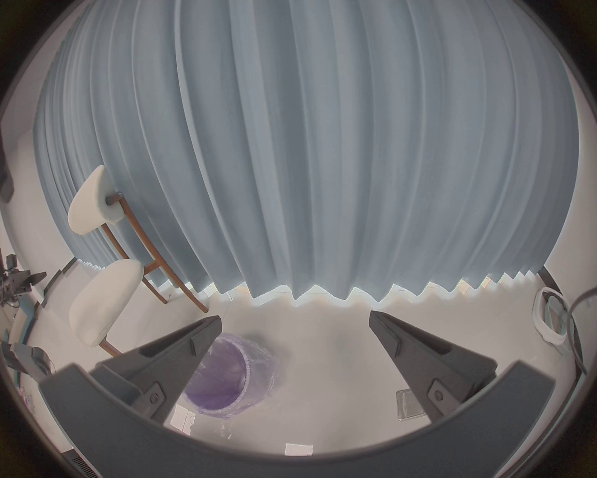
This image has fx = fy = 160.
The distance from the camera to point (270,299) is 816 mm.
The distance from the camera to point (176,252) is 681 mm.
The distance between the lens and point (335,127) is 346 mm.
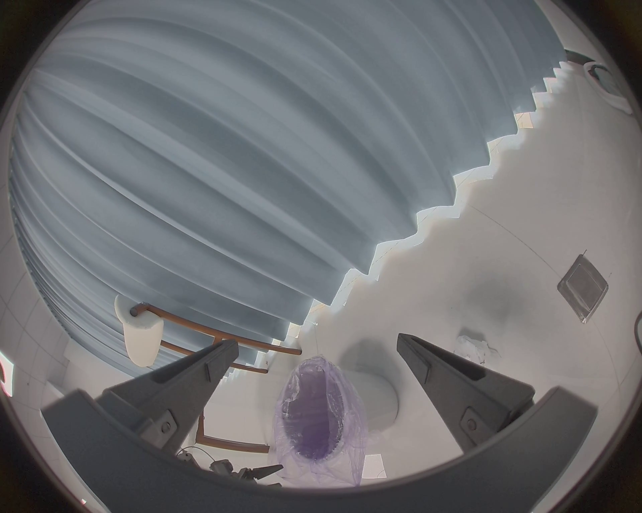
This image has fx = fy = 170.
The distance from the camera to point (314,370) is 355 mm.
The distance from the camera to point (183,193) is 418 mm.
The distance between the lens and point (392,395) is 358 mm.
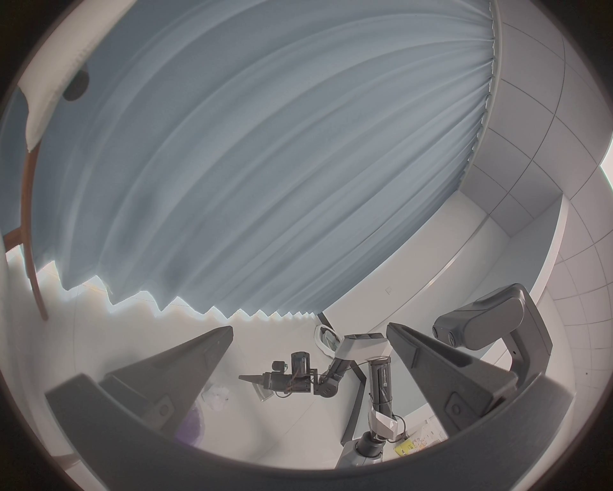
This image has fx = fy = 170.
The distance from the camera to point (357,308) is 2039 mm.
The distance from the camera to point (212,175) is 386 mm.
The distance between the lens and point (253,293) is 853 mm.
